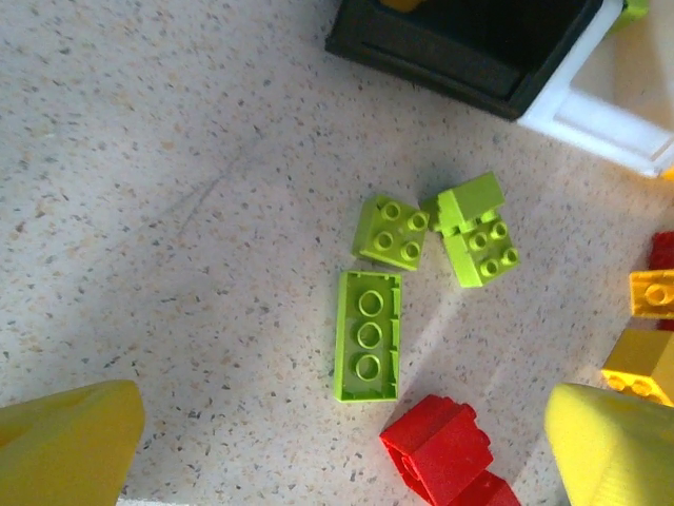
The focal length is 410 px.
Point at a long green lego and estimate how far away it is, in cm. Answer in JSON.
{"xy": [368, 335], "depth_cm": 20.9}
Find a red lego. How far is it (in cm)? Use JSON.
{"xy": [442, 448], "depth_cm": 19.2}
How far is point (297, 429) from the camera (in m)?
0.201
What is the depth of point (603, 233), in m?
0.290
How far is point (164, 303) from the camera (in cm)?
18.6
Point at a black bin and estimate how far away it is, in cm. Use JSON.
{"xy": [463, 47], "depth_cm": 20.8}
